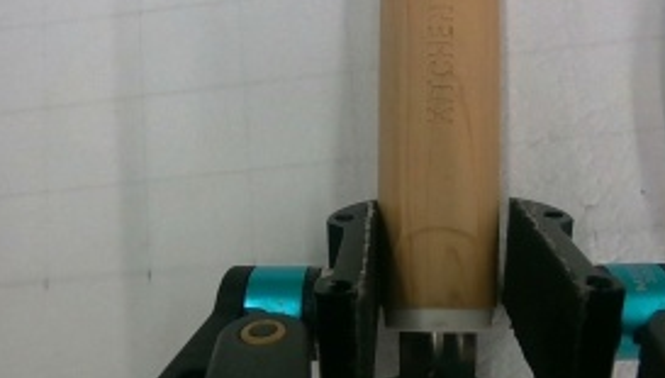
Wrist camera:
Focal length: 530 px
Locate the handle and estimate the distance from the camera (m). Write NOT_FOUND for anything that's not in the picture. (442, 81), 0.09 metres
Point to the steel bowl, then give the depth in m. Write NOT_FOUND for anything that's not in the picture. NOT_FOUND
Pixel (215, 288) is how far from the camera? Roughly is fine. 0.12 metres.
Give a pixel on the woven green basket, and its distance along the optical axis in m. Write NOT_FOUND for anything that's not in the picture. NOT_FOUND
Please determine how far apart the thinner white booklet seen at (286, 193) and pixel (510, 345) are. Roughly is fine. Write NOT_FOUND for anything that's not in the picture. NOT_FOUND
